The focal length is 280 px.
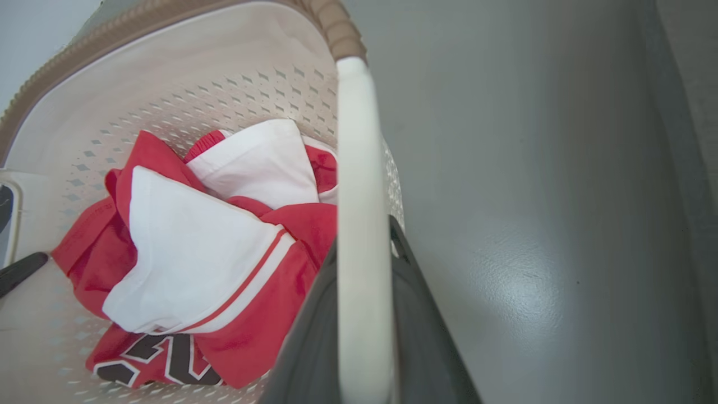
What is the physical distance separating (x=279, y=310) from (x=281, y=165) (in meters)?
0.094

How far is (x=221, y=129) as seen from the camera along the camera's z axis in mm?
201

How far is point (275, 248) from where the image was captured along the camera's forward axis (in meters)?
0.173

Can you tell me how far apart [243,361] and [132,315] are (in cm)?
7.9

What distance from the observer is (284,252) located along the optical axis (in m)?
0.172

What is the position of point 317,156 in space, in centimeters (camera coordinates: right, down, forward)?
(-2.9, -3.0, 19.4)

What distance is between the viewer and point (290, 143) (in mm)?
185

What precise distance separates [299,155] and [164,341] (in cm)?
16.2

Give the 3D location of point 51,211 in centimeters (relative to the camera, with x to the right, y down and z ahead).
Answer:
(-22.8, 0.9, 19.4)

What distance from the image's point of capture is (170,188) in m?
0.174

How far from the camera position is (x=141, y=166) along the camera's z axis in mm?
181

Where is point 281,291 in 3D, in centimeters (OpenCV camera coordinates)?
(-4.8, 5.7, 17.0)

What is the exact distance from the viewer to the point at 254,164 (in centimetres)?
18.7

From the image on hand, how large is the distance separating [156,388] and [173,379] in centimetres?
1.5

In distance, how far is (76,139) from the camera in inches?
7.33

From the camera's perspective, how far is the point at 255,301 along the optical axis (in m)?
0.174
